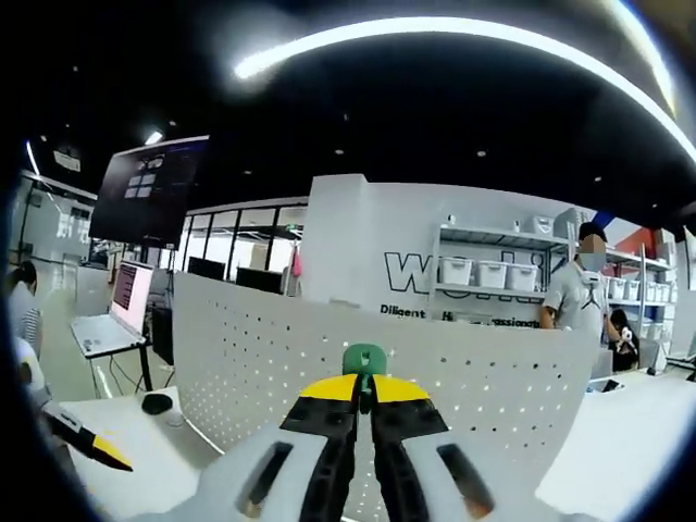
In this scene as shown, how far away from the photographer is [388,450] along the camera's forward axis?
50mm

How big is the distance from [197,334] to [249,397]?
0.528 feet

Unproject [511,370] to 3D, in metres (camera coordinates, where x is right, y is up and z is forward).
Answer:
(0.151, -0.104, 0.176)

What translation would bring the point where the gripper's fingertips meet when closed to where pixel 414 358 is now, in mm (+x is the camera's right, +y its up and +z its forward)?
(43, -36, 83)

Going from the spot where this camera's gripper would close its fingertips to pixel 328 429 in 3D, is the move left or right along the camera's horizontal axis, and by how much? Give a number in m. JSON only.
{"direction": "left", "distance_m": 0.021}

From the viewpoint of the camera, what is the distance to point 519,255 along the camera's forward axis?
231.2 cm

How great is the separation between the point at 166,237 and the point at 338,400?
2.151 feet

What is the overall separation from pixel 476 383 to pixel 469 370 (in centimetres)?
1.8

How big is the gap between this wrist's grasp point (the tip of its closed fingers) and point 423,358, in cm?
10.2

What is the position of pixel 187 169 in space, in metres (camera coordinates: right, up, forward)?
(-0.499, 0.282, 0.483)

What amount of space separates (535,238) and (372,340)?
2.421m

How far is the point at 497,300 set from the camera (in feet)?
7.363

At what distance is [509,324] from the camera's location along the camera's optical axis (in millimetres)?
2157

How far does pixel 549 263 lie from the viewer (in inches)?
84.07

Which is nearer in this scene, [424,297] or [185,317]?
[185,317]

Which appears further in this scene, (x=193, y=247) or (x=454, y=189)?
(x=193, y=247)

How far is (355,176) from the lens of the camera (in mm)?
2876

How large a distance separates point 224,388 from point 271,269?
3809 mm

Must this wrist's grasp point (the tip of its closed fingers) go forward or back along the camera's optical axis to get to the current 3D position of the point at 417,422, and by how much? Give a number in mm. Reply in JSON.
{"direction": "back", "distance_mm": 65}

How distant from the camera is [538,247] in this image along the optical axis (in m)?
2.104

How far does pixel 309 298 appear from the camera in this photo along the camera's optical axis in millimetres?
2764

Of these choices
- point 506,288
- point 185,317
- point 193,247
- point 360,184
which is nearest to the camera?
point 185,317

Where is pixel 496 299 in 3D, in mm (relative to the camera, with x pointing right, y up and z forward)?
(1530, -374, 2250)

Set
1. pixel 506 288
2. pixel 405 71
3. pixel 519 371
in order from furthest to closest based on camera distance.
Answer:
pixel 506 288 → pixel 405 71 → pixel 519 371

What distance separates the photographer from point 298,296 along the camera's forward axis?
2.789m

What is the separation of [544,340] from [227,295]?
0.412m

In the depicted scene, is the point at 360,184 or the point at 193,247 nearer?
the point at 360,184
